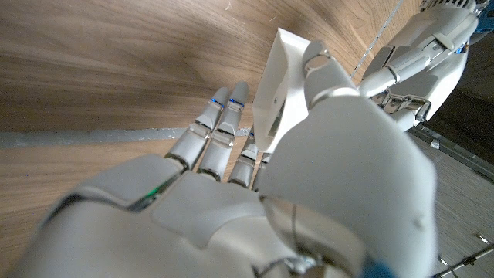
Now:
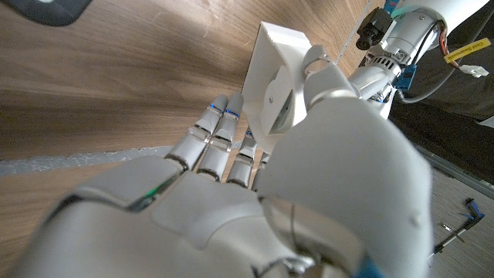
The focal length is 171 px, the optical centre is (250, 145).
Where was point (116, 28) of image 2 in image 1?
out of view
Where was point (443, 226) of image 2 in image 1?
[479, 237]
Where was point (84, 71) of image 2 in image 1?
[103, 43]
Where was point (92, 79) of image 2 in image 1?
[111, 52]
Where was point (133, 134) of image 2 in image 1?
[152, 114]
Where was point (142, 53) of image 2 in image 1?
[161, 26]
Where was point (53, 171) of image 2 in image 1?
[77, 145]
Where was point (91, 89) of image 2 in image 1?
[110, 63]
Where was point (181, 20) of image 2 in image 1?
out of view
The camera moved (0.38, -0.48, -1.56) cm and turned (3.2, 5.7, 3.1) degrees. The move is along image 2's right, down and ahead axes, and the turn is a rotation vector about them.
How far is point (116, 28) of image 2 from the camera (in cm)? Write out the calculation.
Match in image 1: out of view, so can't triangulate
Estimated depth ≈ 16.2 cm
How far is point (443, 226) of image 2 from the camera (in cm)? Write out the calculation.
Match in image 1: (479, 237)
Lens distortion: small, but non-square pixels can throw off triangulation
Estimated depth ≈ 165.8 cm
